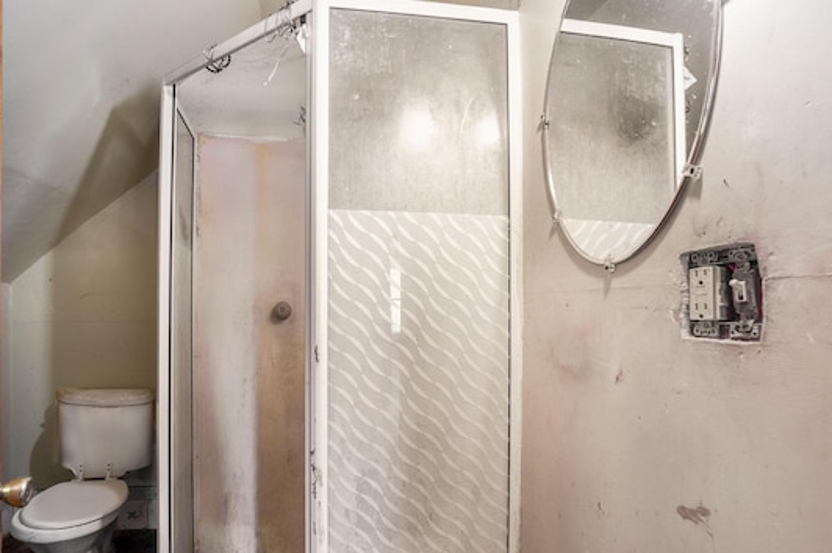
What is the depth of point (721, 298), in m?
0.52
